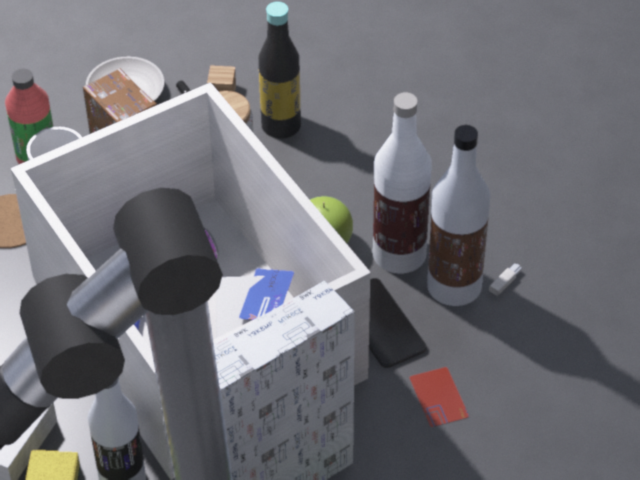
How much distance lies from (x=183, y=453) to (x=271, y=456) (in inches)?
12.51

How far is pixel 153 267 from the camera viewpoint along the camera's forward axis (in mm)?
1575

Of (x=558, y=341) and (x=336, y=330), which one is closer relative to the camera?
(x=336, y=330)

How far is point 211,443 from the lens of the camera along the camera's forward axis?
71.92 inches

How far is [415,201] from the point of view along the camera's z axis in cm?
238.0

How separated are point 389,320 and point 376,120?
15.44 inches

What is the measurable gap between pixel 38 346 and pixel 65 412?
725mm

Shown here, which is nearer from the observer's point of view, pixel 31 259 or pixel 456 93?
pixel 31 259

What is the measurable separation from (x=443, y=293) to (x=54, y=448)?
0.566m

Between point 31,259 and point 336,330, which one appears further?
point 31,259

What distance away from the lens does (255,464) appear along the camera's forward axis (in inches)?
83.73

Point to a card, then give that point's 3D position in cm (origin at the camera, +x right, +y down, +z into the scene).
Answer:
[266,293], at (-7.1, 7.1, 235.3)

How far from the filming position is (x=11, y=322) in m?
2.435

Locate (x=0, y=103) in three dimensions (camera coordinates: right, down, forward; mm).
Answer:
(-489, -209, 2716)

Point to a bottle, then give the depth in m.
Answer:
(26,112), 2.537 m

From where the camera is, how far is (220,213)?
2560mm

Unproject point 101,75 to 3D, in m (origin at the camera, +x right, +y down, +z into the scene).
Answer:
(-0.336, -0.253, 2.735)

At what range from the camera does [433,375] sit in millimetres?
2370

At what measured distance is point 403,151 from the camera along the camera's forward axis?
91.63 inches
